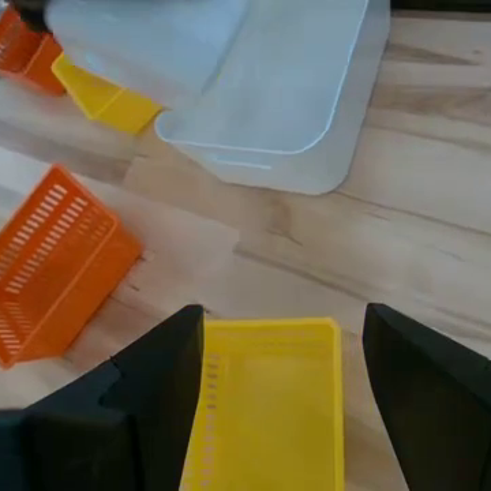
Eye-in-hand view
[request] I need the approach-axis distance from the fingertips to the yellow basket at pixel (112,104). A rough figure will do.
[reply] 34 centimetres from the fingertips.
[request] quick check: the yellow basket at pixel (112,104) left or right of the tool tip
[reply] Hmm, left.
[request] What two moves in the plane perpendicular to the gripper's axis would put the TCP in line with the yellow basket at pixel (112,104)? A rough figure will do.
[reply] The gripper should go 13 centimetres to the left and 4 centimetres up.
